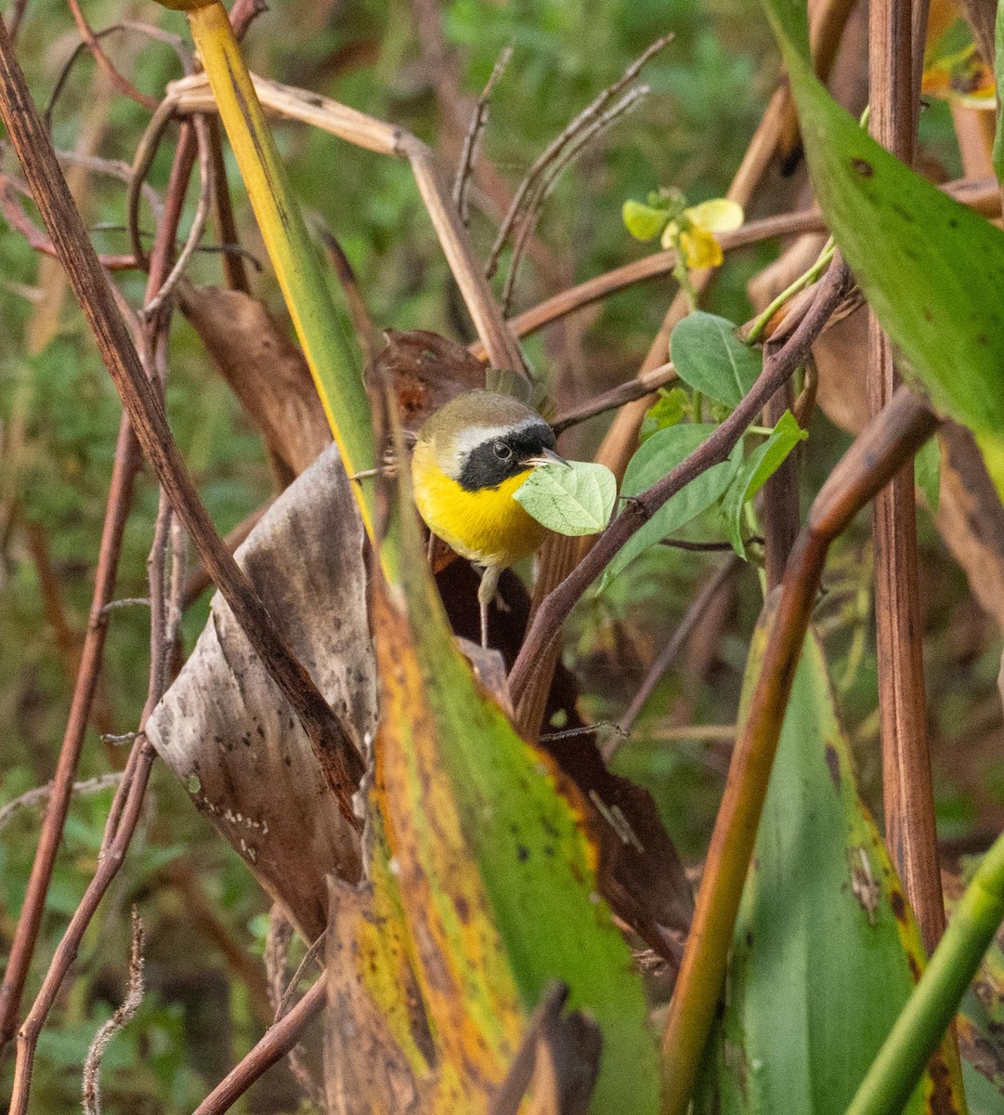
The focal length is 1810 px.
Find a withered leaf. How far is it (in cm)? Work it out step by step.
Position in the image: (254, 714)
Edge pixels: (271, 894), (331, 446)
Size in pixels = √((331 − 271)² + (894 − 446)²) = 452 px
Actual size ≈ 10.6 cm
Depth = focal length × actual size ÷ size in pixels = 1810 × 10.6 ÷ 452 = 42.4 cm
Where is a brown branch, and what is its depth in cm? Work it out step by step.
Position in the image: (676, 479)
Edge pixels: (509, 687), (847, 272)
Size in pixels = √((847 − 509)² + (687 − 272)²) = 535 px
Actual size ≈ 10.9 cm
Depth = focal length × actual size ÷ size in pixels = 1810 × 10.9 ÷ 535 = 36.9 cm
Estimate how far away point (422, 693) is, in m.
0.306
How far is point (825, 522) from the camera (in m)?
0.307
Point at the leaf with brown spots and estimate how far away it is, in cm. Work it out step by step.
Position in the image: (487, 860)
Edge pixels: (402, 473), (594, 1110)
Size in pixels = √((594 − 402)² + (1110 − 473)²) = 665 px
Actual size ≈ 11.3 cm
Depth = focal length × actual size ÷ size in pixels = 1810 × 11.3 ÷ 665 = 30.8 cm
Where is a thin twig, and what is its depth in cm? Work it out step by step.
Position in the image: (116, 823)
Edge pixels: (21, 1113), (155, 327)
Size in pixels = √((155 − 21)² + (1113 − 327)²) = 797 px
Actual size ≈ 18.6 cm
Depth = focal length × actual size ÷ size in pixels = 1810 × 18.6 ÷ 797 = 42.2 cm
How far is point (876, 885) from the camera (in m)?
0.332
